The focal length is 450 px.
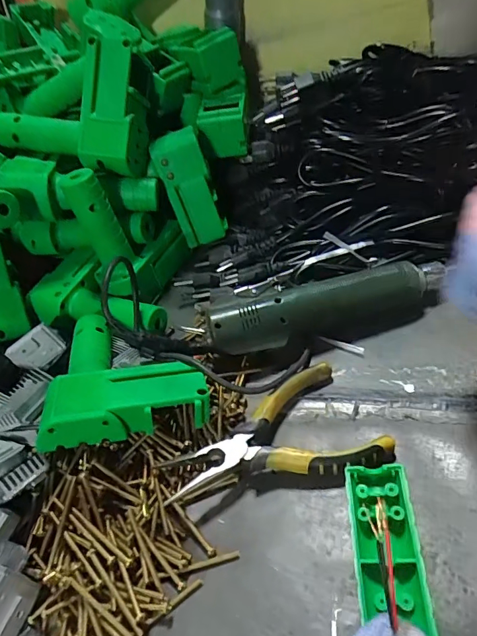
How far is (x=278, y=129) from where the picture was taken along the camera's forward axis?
0.49 metres

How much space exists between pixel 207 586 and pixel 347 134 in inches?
16.26

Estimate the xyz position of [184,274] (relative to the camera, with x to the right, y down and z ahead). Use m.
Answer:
(-0.060, -0.048, 0.502)

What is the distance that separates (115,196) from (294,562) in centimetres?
35.9

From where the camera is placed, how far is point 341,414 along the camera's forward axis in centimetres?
33.4

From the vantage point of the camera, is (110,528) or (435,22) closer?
(110,528)

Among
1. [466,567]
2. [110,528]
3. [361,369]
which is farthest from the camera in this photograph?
[361,369]

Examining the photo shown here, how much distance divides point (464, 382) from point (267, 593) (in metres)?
0.20

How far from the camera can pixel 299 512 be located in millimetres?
289

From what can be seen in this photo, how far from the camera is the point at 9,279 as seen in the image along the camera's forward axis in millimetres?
458

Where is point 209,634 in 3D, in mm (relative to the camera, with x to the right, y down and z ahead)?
(-16, 177, 252)

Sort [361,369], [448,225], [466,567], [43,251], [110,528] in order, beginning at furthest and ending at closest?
[43,251]
[448,225]
[361,369]
[110,528]
[466,567]

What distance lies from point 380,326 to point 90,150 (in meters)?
0.32

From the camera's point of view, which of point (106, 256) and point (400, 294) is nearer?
point (400, 294)

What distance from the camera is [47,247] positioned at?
1.603 ft

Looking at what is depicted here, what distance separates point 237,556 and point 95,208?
1.028 ft

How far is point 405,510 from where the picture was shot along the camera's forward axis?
0.24m

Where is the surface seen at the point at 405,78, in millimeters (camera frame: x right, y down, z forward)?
(171, -244, 458)

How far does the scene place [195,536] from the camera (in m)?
0.29

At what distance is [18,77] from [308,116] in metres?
0.33

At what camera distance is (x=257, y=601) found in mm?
258

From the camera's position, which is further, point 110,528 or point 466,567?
point 110,528

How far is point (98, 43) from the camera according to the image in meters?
0.41
